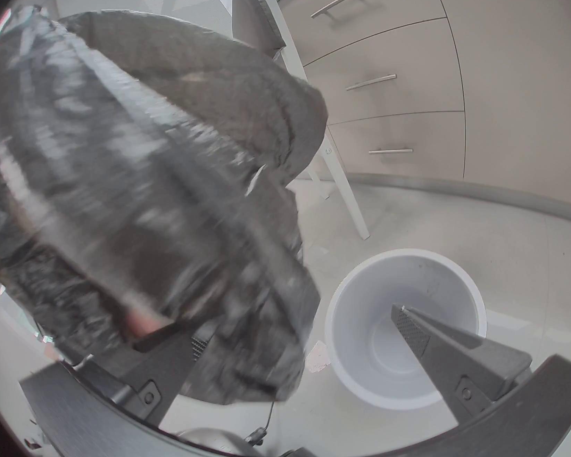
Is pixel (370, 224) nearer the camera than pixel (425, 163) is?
no

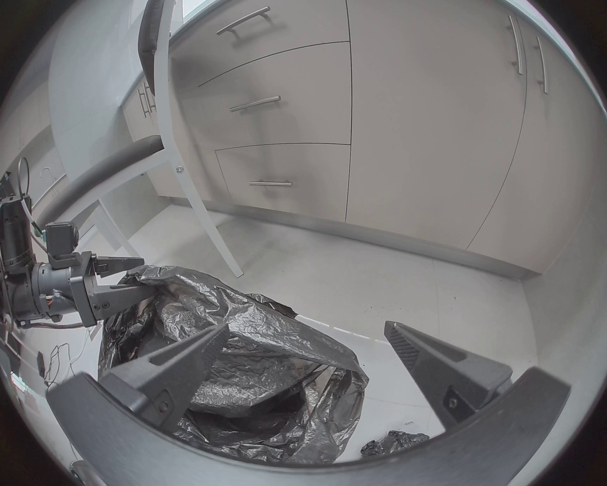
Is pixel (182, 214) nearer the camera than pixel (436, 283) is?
no

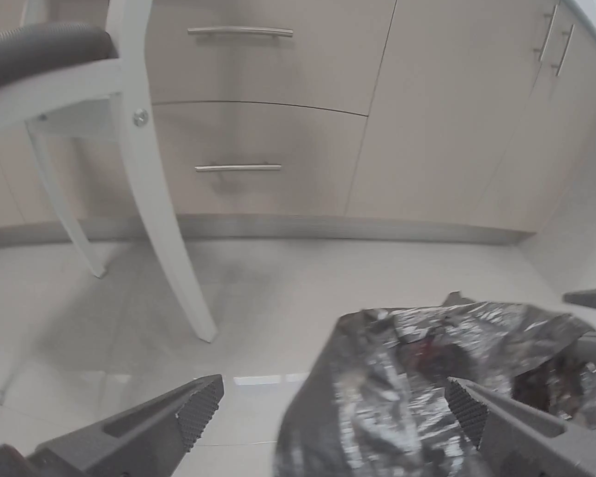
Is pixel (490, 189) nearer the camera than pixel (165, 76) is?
no

